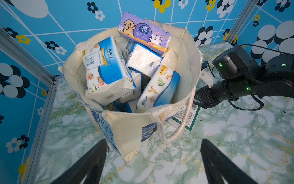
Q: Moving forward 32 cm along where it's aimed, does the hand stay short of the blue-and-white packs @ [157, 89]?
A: No.
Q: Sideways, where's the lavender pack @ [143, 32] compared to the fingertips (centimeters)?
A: 2.3 cm to the left.
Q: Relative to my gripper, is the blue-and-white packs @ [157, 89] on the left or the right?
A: Right.
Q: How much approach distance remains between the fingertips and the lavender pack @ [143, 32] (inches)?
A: 9.3 in.
